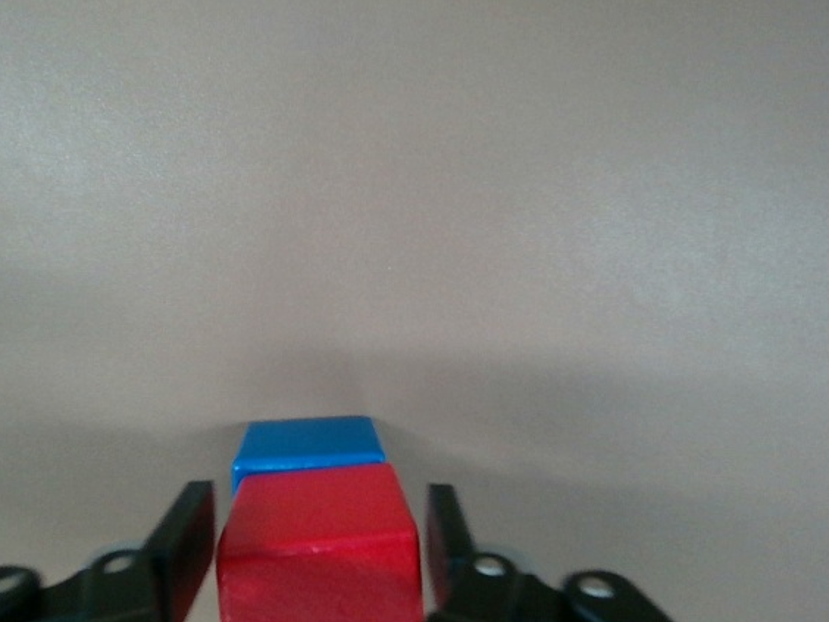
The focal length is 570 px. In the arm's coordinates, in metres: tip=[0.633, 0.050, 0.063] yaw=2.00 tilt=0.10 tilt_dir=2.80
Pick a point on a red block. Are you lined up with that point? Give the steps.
Red block: at (319, 577)
Spot straight below the gripper: (324, 514)
Gap right in the image ≈ -0.002 m
Gap up in the image ≈ -0.002 m
Image right, in the arm's axes = (cos(yaw), sin(yaw)) = (cos(2.00), sin(2.00)) = (-0.416, 0.909)
Image up, in the arm's axes = (-sin(yaw), cos(yaw)) = (-0.909, -0.416)
Move = gap right * image right + gap up * image up = -0.002 * (-0.416, 0.909) + (-0.002) * (-0.909, -0.416) = (0.003, -0.001) m
Goal = tip + move = (0.633, 0.050) + (0.003, -0.001) = (0.636, 0.049) m
Length of the move = sqrt(0.003^2 + (-0.001)^2) = 0.003 m
Lined up (within 0.02 m)? 0.003 < 0.02, so yes
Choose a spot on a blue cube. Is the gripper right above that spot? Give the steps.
Blue cube: at (306, 444)
Spot straight below the gripper: (324, 514)
Gap right in the image ≈ -0.006 m
Gap up in the image ≈ 0.011 m
Image right, in the arm's axes = (cos(yaw), sin(yaw)) = (cos(2.00), sin(2.00)) = (-0.416, 0.909)
Image up, in the arm's axes = (-sin(yaw), cos(yaw)) = (-0.909, -0.416)
Move = gap right * image right + gap up * image up = -0.006 * (-0.416, 0.909) + 0.011 * (-0.909, -0.416) = (-0.008, -0.010) m
Goal = tip + move = (0.633, 0.050) + (-0.008, -0.010) = (0.625, 0.040) m
Length of the move = sqrt((-0.008)^2 + (-0.010)^2) = 0.013 m
Lined up (within 0.02 m)? 0.013 < 0.02, so yes
